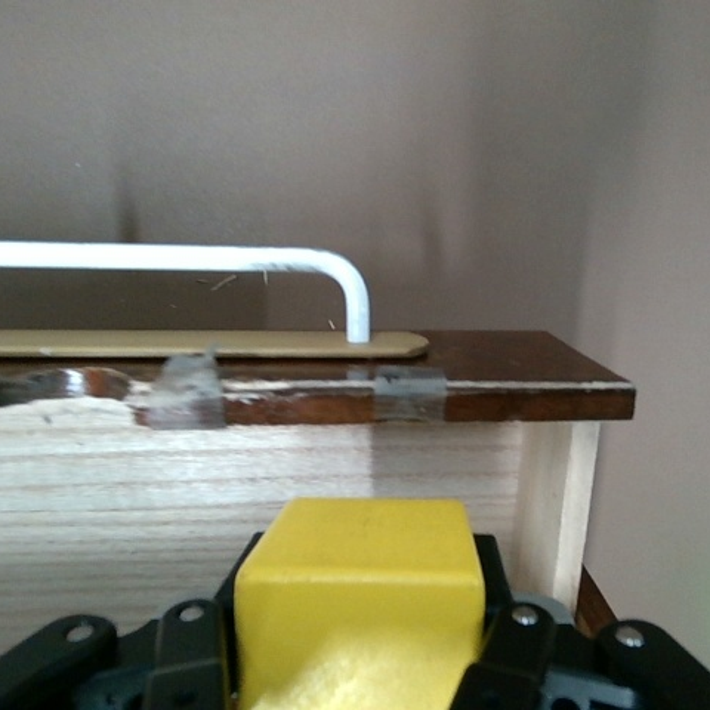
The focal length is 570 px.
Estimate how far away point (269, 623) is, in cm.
11.6
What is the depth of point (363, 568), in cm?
12.1
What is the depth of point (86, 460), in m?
0.225
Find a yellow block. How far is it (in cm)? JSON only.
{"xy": [360, 592], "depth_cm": 11.7}
